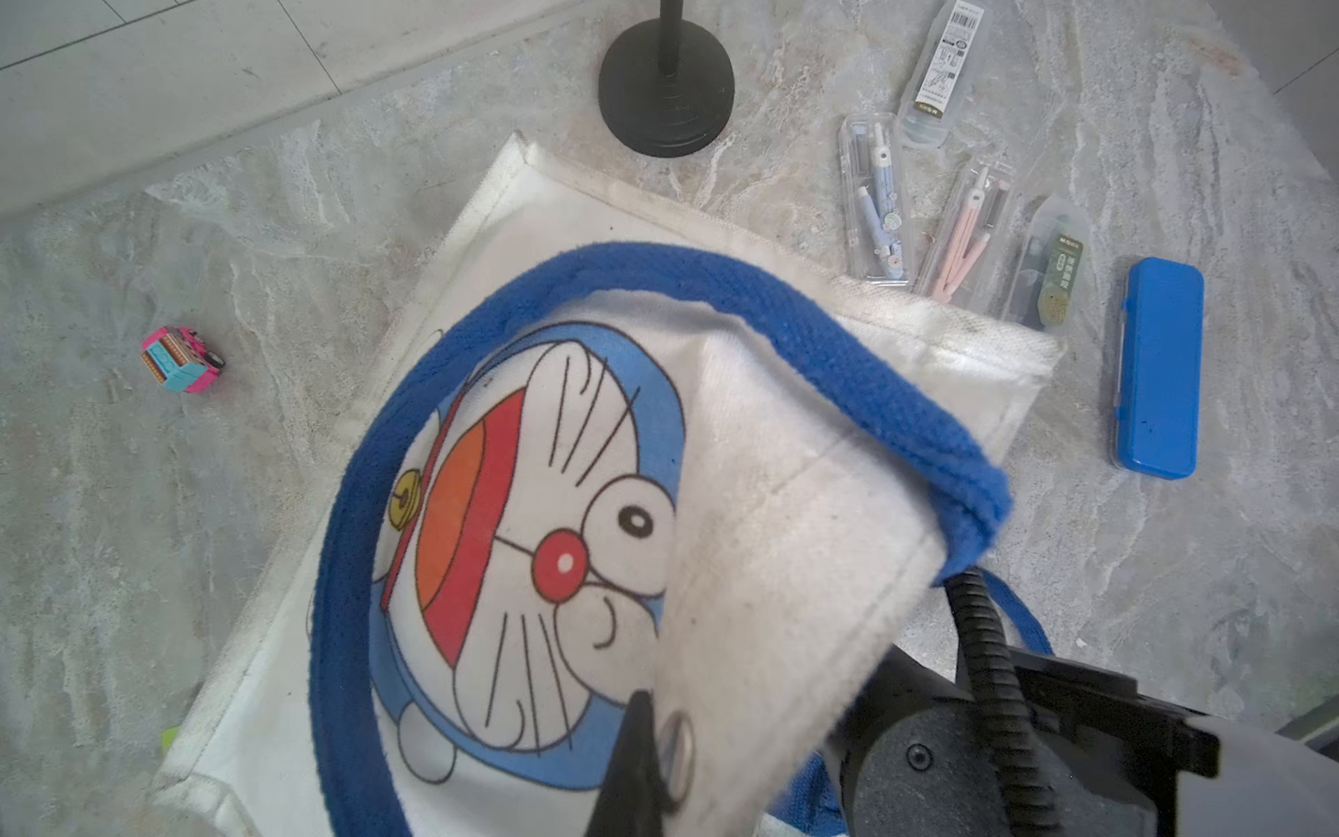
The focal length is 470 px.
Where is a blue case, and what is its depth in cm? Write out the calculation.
Location: (1164, 291)
Edges: (1154, 475), (1164, 260)
Apparent span = sqrt((1164 - 1154)^2 + (475 - 260)^2) = 215 px
Real span ≈ 15.6 cm
Distance = focal length * real span / apparent span = 470 * 15.6 / 215 = 34.1 cm
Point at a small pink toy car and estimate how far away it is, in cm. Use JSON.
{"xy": [178, 358], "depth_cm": 31.8}
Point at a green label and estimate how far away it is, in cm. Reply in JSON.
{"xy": [1067, 251], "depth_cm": 36.2}
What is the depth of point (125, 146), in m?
0.370
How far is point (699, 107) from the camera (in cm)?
37.4
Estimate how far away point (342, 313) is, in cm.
35.7
